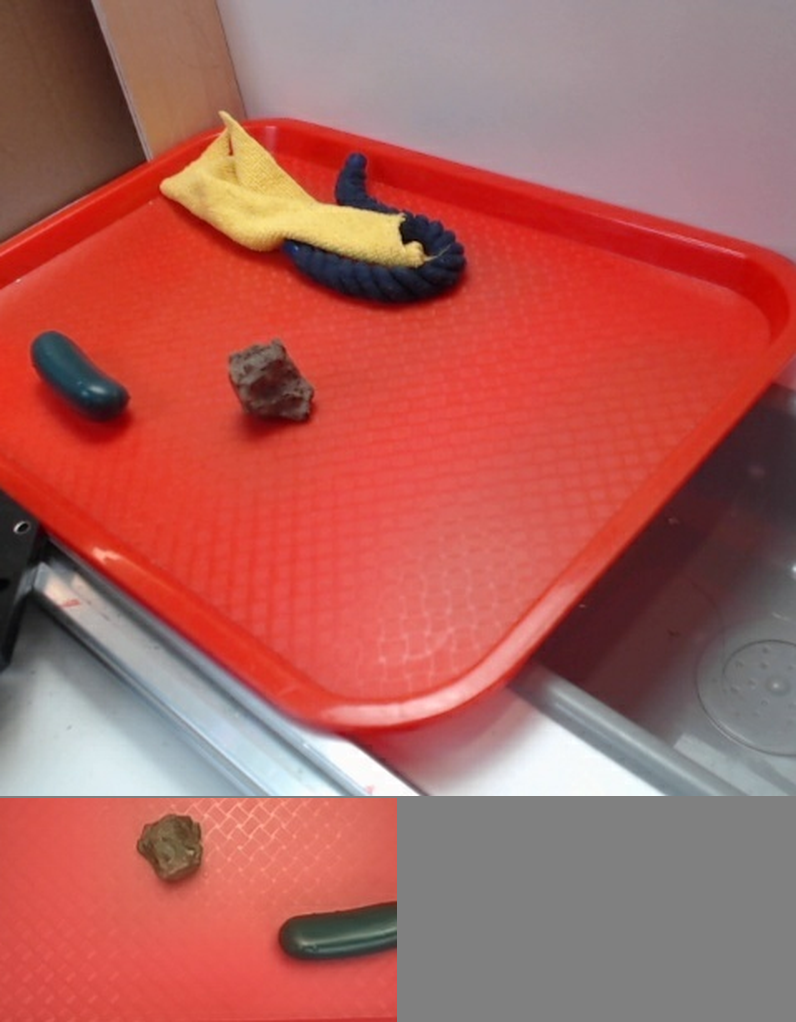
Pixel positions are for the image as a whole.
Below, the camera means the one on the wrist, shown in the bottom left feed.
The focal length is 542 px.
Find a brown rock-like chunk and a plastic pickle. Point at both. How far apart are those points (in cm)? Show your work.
Brown rock-like chunk: at (172, 847), depth ≈ 26.5 cm
Plastic pickle: at (353, 931), depth ≈ 27.1 cm
Offset in the image plane ≈ 9.9 cm
Depth offset = 27.1 - 26.5 = 0.6 cm
Total distance = sqrt(offset in the image plane^2 + depth offset^2) = sqrt(9.9^2 + 0.6^2) = 9.9 cm
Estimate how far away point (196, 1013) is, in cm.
28.6
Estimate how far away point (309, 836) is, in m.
0.292
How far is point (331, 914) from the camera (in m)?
0.277
